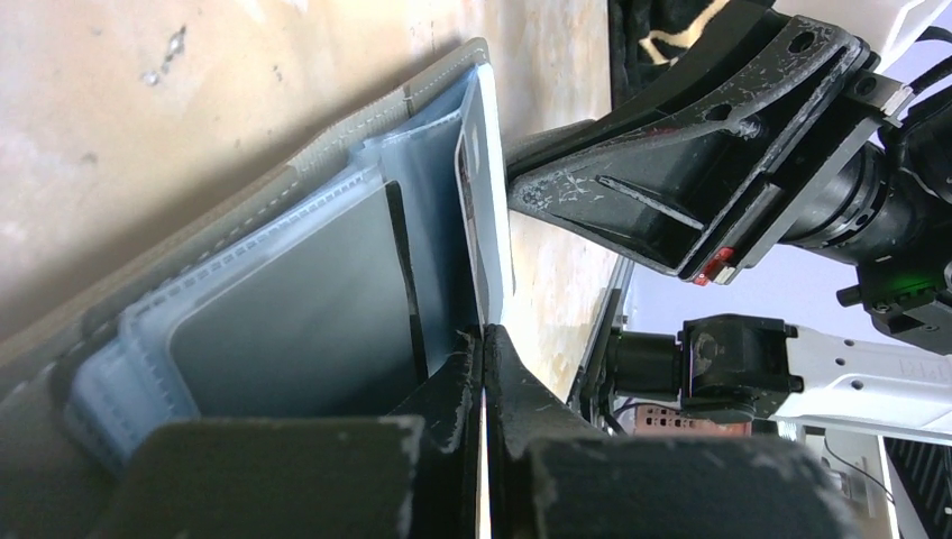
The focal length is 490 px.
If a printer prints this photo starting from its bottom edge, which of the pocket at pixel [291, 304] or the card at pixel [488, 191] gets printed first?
The pocket
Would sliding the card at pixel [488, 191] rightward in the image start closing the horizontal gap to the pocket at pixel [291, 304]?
No
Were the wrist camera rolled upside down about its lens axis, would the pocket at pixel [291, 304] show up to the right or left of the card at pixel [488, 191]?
Right
